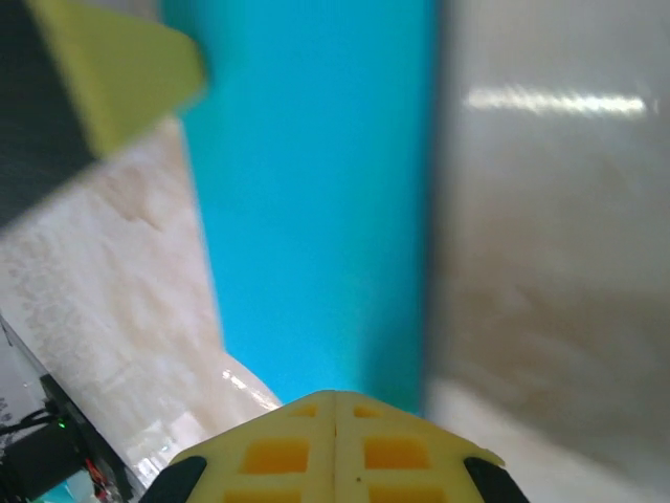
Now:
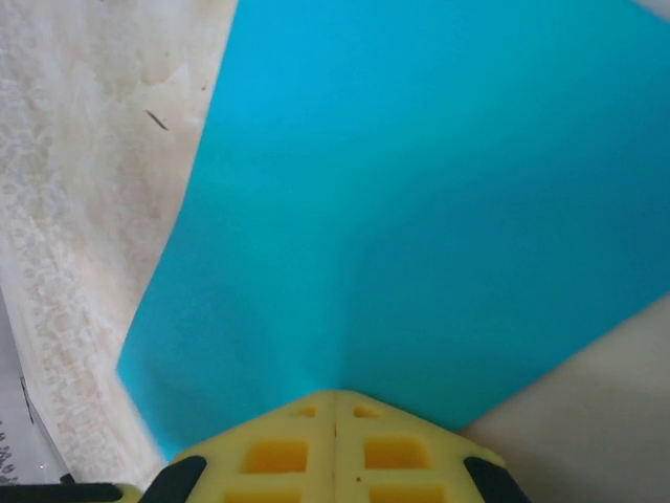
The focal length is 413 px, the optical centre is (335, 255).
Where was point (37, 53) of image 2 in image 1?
out of view
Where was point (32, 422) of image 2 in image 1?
[11, 345]
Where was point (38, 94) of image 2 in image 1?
out of view
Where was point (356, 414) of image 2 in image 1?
on the gripper
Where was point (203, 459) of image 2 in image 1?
on the gripper
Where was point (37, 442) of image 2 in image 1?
[18, 358]
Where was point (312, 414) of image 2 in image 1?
on the gripper
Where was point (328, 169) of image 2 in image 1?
out of view
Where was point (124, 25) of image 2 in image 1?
out of view
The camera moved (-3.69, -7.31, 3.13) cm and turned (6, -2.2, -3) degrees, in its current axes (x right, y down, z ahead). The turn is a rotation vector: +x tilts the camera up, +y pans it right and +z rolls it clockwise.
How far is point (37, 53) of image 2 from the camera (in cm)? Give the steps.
Match in image 1: out of view, so can't triangulate
Estimated depth ≈ 19.9 cm
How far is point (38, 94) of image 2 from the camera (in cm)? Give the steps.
Match in image 1: out of view, so can't triangulate
Estimated depth ≈ 21.3 cm
